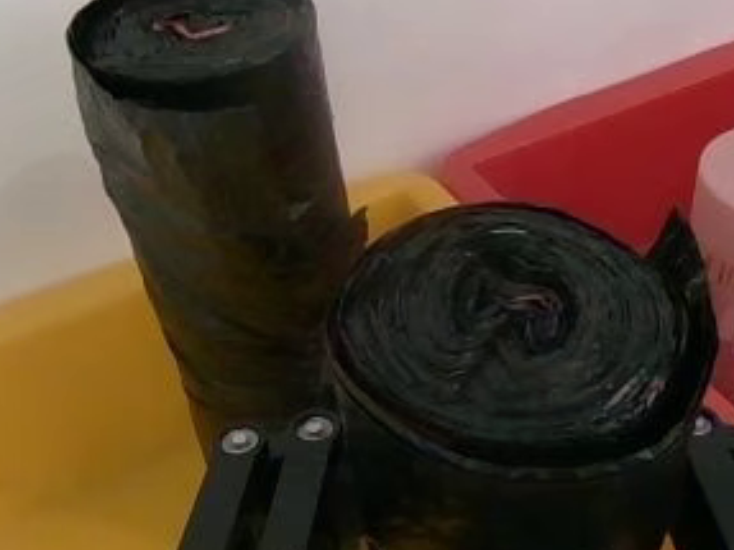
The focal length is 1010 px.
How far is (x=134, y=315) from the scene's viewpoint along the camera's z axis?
0.974 feet

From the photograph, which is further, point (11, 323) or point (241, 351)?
point (11, 323)

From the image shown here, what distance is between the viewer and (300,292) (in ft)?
0.708

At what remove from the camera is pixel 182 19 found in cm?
20.3

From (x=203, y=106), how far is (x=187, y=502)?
0.169m

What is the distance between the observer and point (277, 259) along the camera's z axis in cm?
20.8

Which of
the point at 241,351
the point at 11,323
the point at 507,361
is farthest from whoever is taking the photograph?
the point at 11,323

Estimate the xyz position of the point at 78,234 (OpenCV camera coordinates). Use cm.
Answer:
(-8.0, -1.1, 29.3)

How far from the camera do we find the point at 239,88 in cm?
18.6

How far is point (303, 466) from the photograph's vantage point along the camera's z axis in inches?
5.61

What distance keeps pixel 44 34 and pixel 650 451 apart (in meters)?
0.197

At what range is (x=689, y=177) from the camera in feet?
1.206

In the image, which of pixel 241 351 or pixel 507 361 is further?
pixel 241 351

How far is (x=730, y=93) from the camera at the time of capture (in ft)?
1.165

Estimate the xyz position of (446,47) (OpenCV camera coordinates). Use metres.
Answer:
(0.025, -0.070, 0.312)

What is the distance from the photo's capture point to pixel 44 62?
0.864 ft

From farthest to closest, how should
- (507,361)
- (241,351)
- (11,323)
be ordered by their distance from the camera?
(11,323)
(241,351)
(507,361)

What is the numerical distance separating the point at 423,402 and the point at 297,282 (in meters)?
0.092

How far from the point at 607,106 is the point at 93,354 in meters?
0.183

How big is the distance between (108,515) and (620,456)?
0.232 m

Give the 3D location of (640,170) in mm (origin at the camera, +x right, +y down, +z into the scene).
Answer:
(98, -38, 354)

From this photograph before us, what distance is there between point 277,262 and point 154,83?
0.145ft

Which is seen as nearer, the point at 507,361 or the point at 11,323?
the point at 507,361
